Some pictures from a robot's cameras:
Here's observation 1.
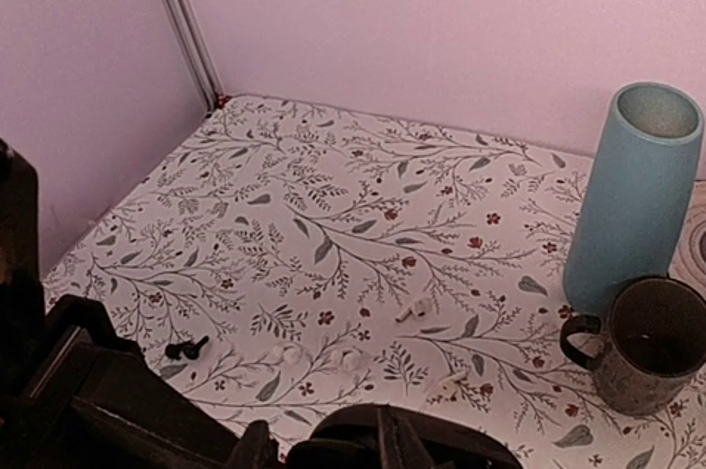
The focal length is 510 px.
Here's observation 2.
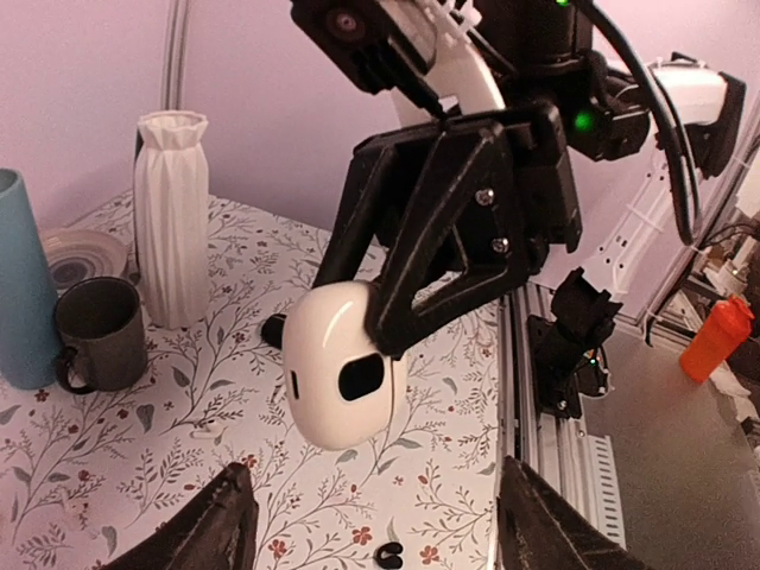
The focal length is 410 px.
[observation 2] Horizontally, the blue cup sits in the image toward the left.
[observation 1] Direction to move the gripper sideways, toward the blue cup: right.
